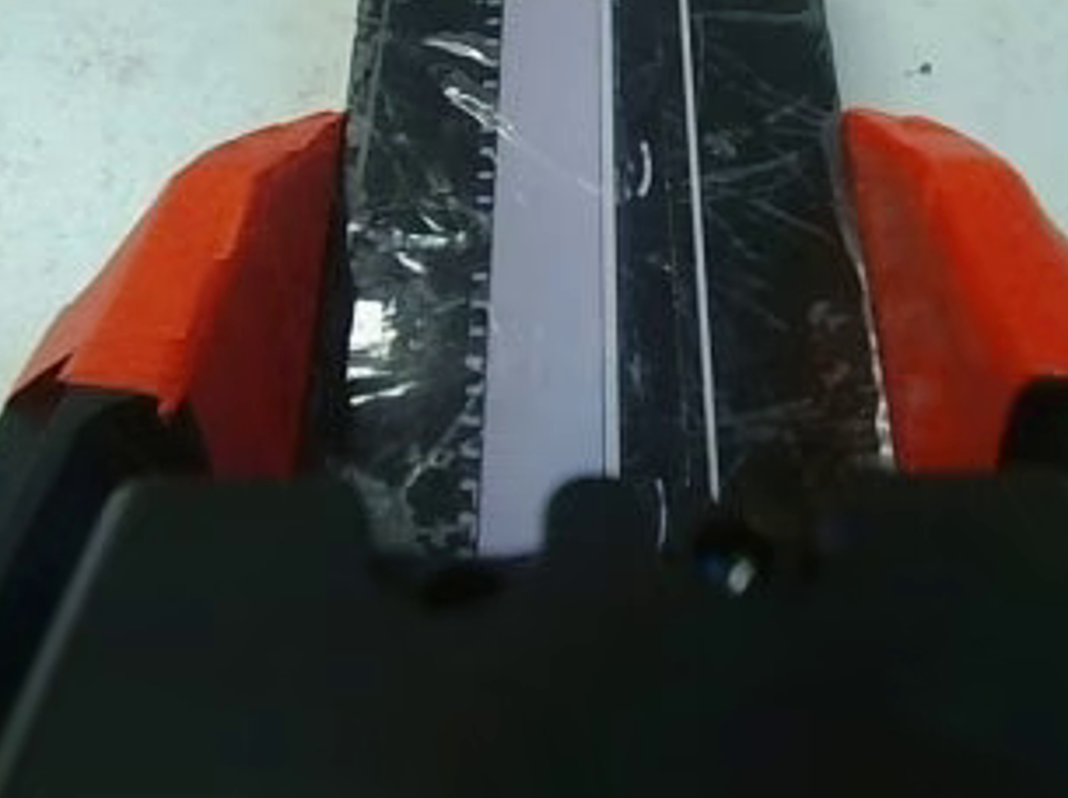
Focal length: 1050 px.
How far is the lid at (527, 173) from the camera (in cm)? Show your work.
Real size ≈ 5.3 cm
Edges: (348, 173), (835, 173)
Size in pixels = 835 - 348 = 487 px
Distance from the camera = focal length * real size / size in pixels = 1050 * 5.3 / 487 = 11.4 cm
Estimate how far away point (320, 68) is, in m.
0.145
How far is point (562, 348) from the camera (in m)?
0.104
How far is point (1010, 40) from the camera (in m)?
0.155
